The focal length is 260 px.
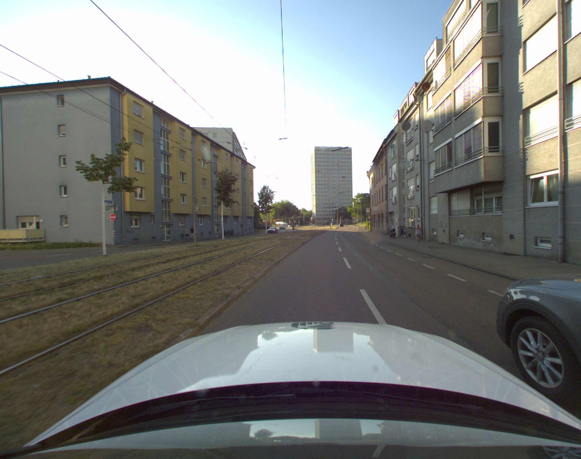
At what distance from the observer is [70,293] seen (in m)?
5.49

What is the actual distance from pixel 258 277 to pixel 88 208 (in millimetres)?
25308

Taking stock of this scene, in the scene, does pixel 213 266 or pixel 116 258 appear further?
pixel 116 258

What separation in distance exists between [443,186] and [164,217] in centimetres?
2939

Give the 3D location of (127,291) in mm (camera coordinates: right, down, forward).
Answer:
(-3231, 1231, 5527)

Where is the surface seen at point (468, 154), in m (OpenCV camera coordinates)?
(9.14, -3.76, 12.64)

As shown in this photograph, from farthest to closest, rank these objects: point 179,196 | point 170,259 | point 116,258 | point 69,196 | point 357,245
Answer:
point 179,196, point 69,196, point 357,245, point 116,258, point 170,259

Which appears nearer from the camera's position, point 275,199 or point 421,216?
point 421,216

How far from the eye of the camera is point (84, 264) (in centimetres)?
1024

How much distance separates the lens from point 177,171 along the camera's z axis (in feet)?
109

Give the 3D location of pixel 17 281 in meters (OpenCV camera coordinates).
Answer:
(-6.75, 1.26, 7.07)

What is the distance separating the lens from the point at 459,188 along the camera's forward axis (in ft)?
45.9

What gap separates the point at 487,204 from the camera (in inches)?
513

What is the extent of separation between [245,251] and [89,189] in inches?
805

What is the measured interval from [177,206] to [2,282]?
27336mm

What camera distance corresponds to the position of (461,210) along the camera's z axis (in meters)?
15.4

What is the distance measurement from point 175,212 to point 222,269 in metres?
27.9

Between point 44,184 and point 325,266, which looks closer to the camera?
point 325,266

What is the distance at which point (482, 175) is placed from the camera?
37.7ft

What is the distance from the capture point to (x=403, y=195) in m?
28.7

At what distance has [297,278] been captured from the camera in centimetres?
742

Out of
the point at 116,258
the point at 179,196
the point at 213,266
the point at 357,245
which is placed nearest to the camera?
the point at 213,266

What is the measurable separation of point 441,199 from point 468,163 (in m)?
5.57
